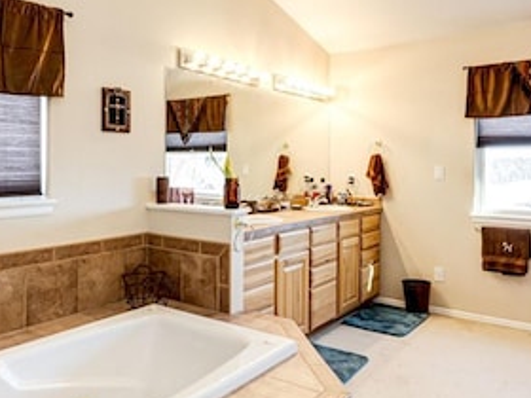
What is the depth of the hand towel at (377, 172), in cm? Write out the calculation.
Edges: (372, 153), (382, 197)
Real span ≈ 38.8 cm
Span in the image = sqrt((382 - 372)^2 + (197 - 153)^2) = 45 px
Focal length ≈ 530 px
Depth = focal length * real span / span in the image = 530 * 38.8 / 45 = 457.0 cm
